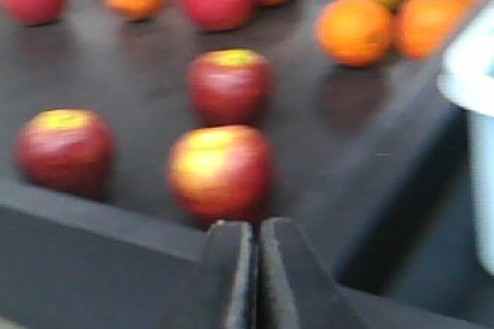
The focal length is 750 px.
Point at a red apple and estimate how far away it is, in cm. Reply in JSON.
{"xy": [64, 146], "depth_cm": 59.2}
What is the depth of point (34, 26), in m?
1.083
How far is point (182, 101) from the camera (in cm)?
78.9
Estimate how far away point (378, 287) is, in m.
0.470
